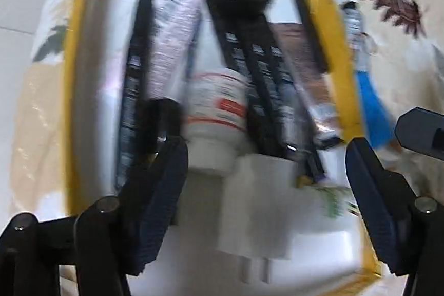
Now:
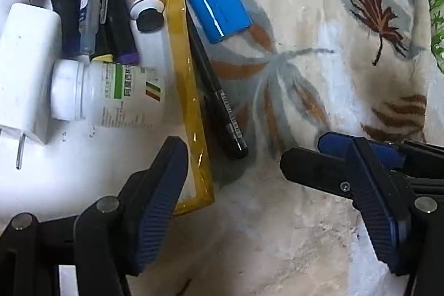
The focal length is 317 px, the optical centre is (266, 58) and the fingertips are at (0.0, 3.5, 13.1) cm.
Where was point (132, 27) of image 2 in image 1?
[316, 148]
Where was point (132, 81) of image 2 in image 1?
[339, 203]
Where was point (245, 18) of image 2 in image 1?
[390, 133]
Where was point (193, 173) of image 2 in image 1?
[364, 257]
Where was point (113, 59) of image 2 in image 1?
[312, 180]
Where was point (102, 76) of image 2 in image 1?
[320, 203]
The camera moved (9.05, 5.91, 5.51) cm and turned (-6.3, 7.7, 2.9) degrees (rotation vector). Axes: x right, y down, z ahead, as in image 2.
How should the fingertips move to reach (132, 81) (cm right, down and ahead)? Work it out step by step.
Same point in image 1: (339, 203)
Lens distortion: too large to triangulate
Depth ≈ 14.3 cm
Right of the camera ≈ -6.5 cm
Down from the camera ≈ 1.1 cm
From the fingertips = (right, down, depth) - fingertips = (-6.5, 1.1, 14.3) - (0.0, 3.5, 13.1) = (-6.5, -2.4, 1.2) cm
Is that point where the fingertips would close? no
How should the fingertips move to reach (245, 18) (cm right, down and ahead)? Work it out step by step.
Same point in image 1: (390, 133)
Lens distortion: too large to triangulate
Depth ≈ 22.6 cm
Right of the camera = (x - centre x) * depth / focal length = (245 - 266) * 22.6 / 317 = -1.5 cm
Down from the camera = (y - centre y) * depth / focal length = (18 - 58) * 22.6 / 317 = -2.9 cm
From the fingertips = (right, down, depth) - fingertips = (-1.5, -2.9, 22.6) - (0.0, 3.5, 13.1) = (-1.5, -6.4, 9.5) cm
Is that point where the fingertips would close? no
